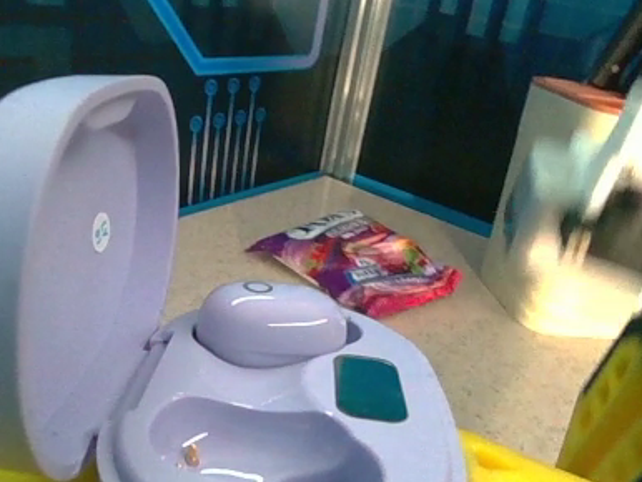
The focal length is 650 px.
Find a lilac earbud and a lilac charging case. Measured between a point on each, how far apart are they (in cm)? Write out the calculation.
Lilac earbud: at (260, 324), depth ≈ 8.4 cm
Lilac charging case: at (351, 474), depth ≈ 6.8 cm
Gap across the image ≈ 1.7 cm
Depth gap = 8.4 - 6.8 = 1.6 cm
Distance = √(gap across the image² + depth gap²) = √(1.7² + 1.6²) = 2.3 cm
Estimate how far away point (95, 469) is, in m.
0.071
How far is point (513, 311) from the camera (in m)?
0.589
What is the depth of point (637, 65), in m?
0.557
